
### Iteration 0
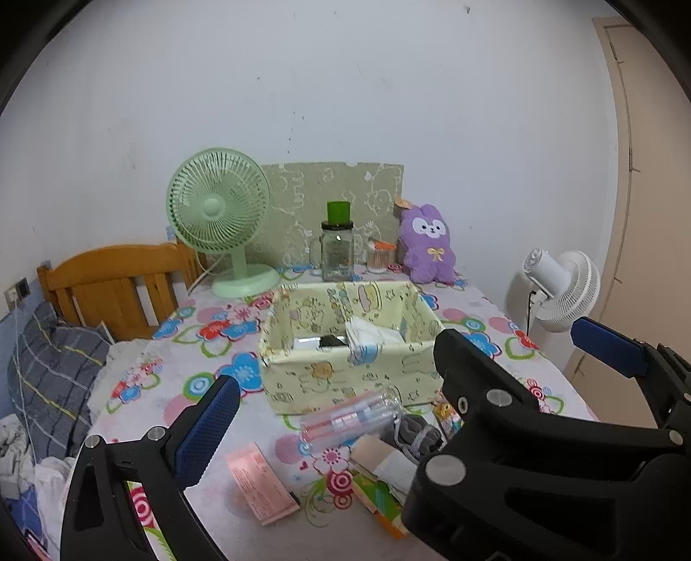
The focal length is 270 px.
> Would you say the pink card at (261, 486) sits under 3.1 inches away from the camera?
no
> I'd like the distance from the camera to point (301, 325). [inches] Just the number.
15.4

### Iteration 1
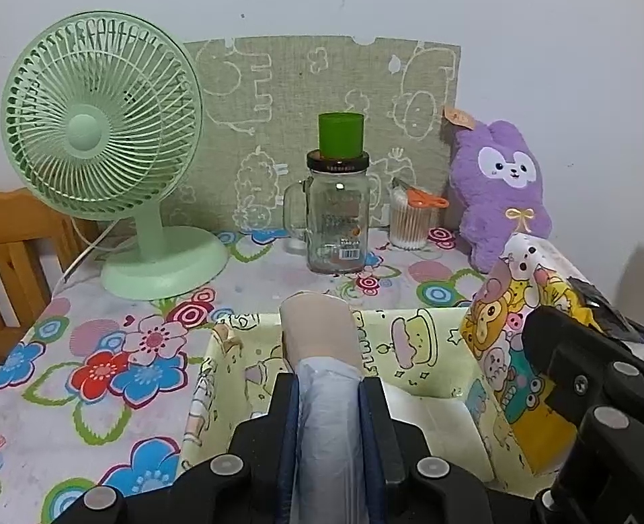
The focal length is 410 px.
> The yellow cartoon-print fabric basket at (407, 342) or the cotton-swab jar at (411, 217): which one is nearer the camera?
yellow cartoon-print fabric basket
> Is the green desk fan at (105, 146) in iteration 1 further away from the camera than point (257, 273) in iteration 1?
no
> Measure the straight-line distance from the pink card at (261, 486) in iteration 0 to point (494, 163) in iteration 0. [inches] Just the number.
35.8
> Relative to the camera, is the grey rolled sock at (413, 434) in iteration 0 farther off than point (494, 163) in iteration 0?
no
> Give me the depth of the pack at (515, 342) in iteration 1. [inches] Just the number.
5.1
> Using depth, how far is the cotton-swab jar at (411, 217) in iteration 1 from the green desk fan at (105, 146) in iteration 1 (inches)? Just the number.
15.0
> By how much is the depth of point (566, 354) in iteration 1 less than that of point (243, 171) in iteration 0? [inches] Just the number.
12.6
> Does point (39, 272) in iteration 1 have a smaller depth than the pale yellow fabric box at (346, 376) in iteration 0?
no
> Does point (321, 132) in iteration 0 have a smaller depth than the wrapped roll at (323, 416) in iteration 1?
no
